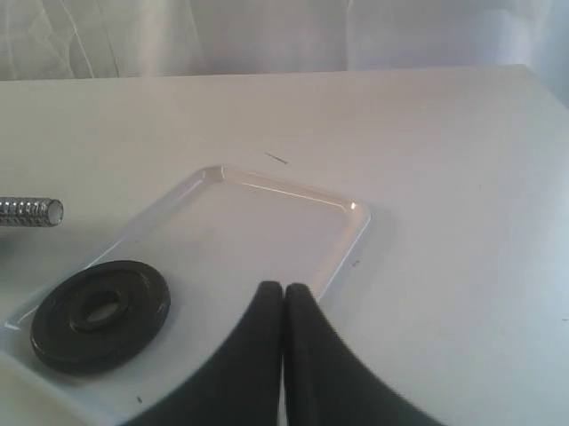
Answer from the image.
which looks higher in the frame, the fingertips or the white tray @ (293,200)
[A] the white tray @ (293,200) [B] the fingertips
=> [A] the white tray @ (293,200)
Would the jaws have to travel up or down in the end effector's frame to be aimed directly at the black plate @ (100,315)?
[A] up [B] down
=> [B] down
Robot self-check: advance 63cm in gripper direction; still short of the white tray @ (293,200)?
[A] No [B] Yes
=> [A] No
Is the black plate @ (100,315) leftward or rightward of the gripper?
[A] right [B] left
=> [B] left
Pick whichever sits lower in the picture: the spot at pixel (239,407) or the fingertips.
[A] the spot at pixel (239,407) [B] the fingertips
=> [A] the spot at pixel (239,407)
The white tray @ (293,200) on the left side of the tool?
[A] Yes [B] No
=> [B] No
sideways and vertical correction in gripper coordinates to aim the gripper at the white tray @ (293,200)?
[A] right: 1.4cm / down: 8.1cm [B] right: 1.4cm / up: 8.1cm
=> [A] right: 1.4cm / down: 8.1cm
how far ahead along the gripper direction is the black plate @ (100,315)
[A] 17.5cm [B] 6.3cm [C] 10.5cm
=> [A] 17.5cm
